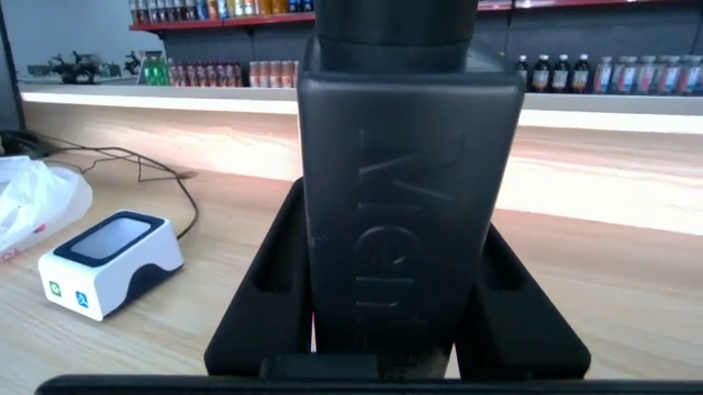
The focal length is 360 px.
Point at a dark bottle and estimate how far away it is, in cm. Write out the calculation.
Pixel: (403, 168)
Opposite edges: (304, 189), (498, 189)
Apparent size = 498 - 304 = 194 px
True size: about 3.5 cm
Distance from the camera = focal length * true size / apparent size = 360 * 3.5 / 194 = 6.5 cm
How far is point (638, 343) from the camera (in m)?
0.32
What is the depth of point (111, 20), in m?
3.29
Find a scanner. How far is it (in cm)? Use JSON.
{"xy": [387, 263], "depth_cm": 7.4}
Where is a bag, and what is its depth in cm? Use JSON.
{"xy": [45, 192], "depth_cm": 53.8}
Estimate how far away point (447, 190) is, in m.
0.06
